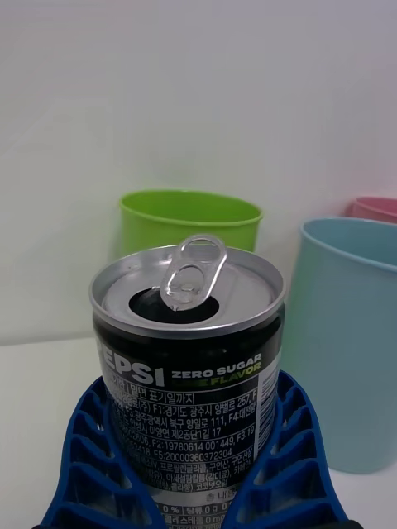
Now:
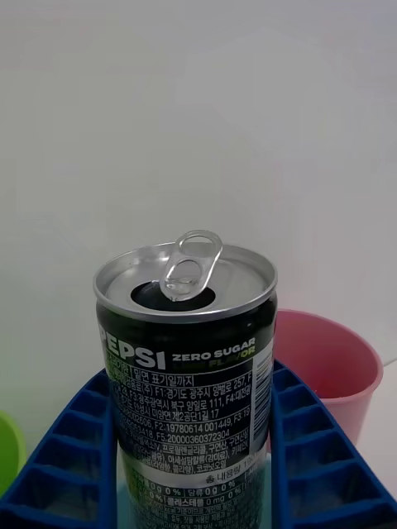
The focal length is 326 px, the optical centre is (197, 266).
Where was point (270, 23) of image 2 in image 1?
out of view
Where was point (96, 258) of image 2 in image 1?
[291, 124]
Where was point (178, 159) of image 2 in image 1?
[353, 63]
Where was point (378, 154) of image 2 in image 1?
out of view
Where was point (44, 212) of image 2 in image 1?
[272, 86]
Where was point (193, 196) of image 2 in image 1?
[356, 93]
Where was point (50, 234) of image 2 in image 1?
[272, 101]
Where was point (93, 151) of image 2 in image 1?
[306, 51]
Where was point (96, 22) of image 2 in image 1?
out of view
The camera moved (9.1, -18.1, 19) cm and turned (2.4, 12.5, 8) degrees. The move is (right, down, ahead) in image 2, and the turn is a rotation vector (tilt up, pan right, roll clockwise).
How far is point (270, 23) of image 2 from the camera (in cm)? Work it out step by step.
Match in image 1: out of view, so can't triangulate
Depth ≈ 30.0 cm
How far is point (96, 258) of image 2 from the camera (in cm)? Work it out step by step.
Match in image 1: (291, 124)
Lens distortion: small
With the camera's turn undone = (291, 124) rotated by (-2.4, -12.5, -8) degrees = (198, 138)
Disparity in y = 138 - 258 = -120 px
Pixels from centre = 138 - 266 = -128 px
Depth = (focal length · move down - pixels from centre · move ahead) / disparity = (326 · (-18.1) - (-128) · 19) / (-120) = (-5900.6 - (-2432)) / (-120) = -3468.6 / (-120) = 28.9 cm
